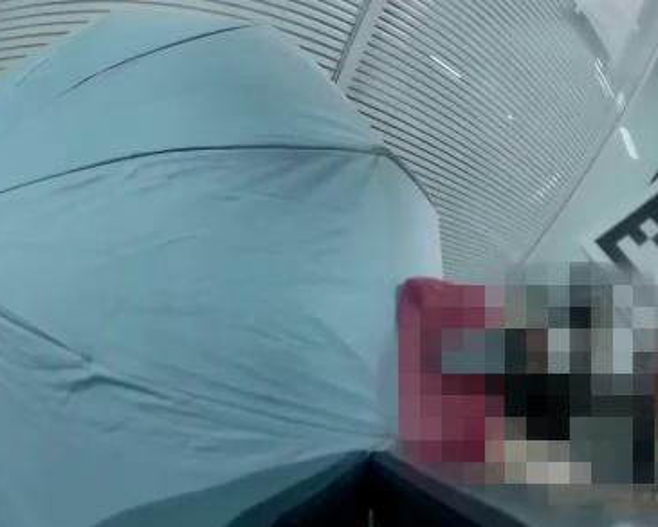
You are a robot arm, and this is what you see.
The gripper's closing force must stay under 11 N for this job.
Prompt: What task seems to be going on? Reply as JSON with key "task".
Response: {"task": "handling a light blue umbrella"}

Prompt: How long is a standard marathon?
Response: A standard marathon is about 42.2 kilometres long.

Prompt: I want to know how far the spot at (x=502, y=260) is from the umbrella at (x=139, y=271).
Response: ~1.374 m

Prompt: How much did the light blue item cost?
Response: Can't tell from the photo.

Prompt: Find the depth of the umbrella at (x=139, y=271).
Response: The umbrella at (x=139, y=271) sits about 0.125 m away.

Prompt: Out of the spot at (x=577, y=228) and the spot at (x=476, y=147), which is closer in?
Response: The spot at (x=476, y=147) is in front.

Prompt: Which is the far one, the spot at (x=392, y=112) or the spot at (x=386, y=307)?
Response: It's the spot at (x=392, y=112).

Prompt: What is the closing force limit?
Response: The closing force must stay under 11 N.

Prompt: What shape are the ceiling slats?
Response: The ceiling slats are long, thin strips.

